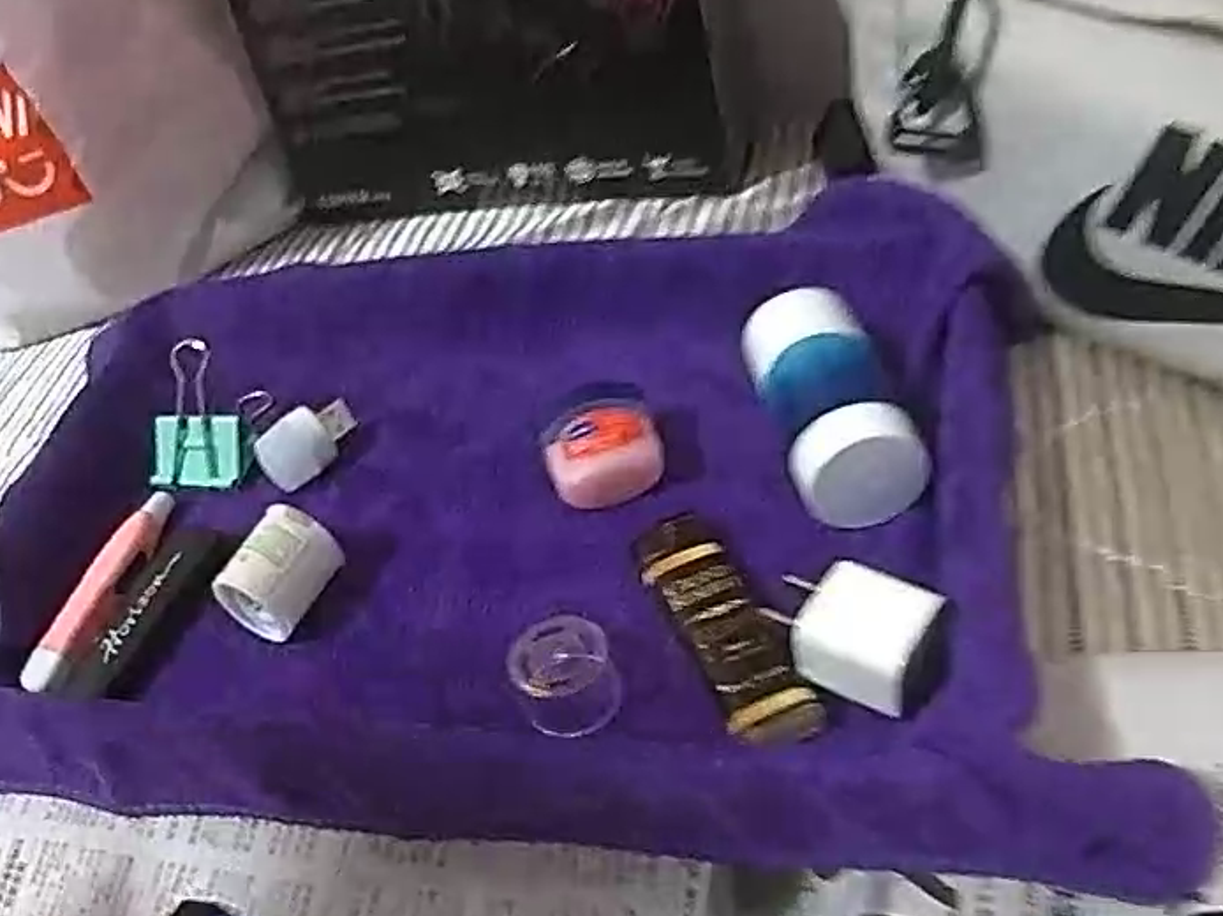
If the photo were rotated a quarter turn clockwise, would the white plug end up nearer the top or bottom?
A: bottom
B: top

A

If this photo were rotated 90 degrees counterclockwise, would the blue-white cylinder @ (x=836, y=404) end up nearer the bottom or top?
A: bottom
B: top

B

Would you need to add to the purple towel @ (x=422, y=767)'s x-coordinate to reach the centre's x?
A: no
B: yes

B

